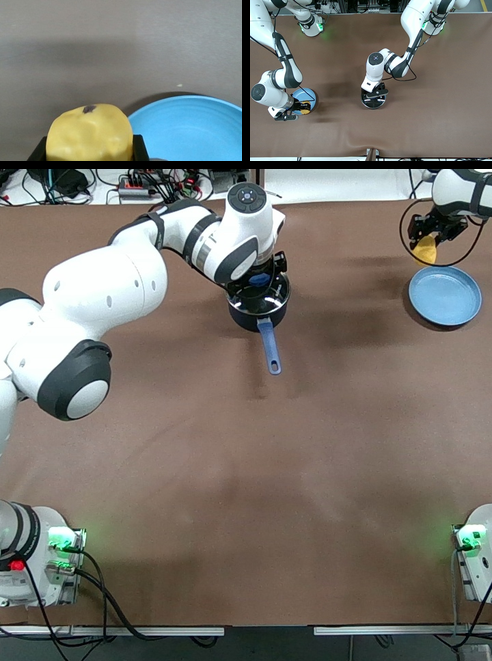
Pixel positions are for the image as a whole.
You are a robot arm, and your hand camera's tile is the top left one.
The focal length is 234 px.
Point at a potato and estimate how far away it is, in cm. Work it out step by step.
Position in the image: (89, 154)
Opposite edges: (46, 154), (132, 154)
Size in pixels = 132 - 46 = 86 px
True size ~ 4.9 cm
Distance from the camera = focal length * true size / size in pixels = 234 * 4.9 / 86 = 13.3 cm
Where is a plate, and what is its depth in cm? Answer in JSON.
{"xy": [208, 148], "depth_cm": 25.6}
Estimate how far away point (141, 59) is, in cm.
26.5
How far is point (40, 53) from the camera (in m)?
0.28
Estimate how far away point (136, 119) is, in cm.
25.5
